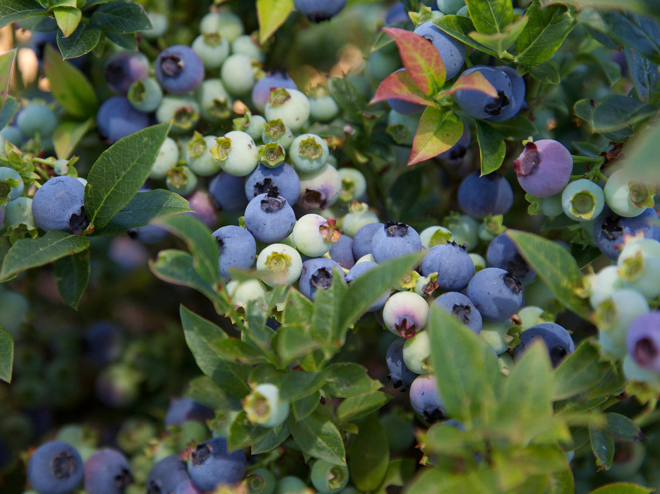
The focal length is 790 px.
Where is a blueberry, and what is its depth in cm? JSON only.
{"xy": [550, 339], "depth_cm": 23.3}
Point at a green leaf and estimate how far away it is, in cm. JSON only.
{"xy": [455, 367], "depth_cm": 18.7}
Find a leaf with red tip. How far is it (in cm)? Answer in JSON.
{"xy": [419, 60], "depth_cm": 22.8}
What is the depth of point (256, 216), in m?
0.235
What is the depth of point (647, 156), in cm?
16.4
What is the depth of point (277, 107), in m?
0.263
